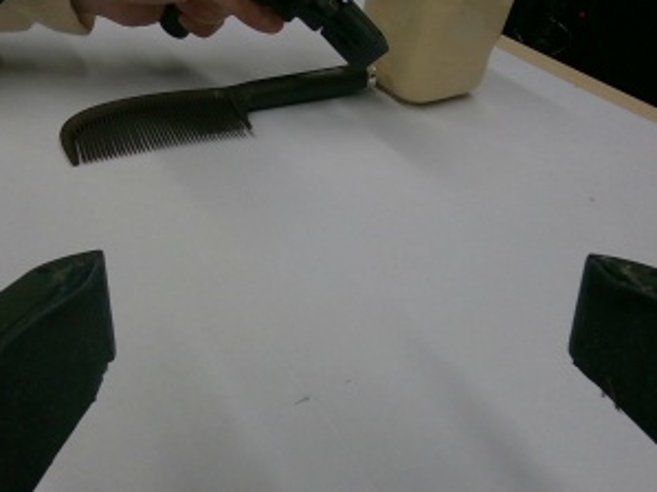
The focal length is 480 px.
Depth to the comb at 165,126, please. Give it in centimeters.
28.2 centimetres
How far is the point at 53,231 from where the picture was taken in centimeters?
21.1 centimetres
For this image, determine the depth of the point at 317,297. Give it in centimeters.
20.7 centimetres
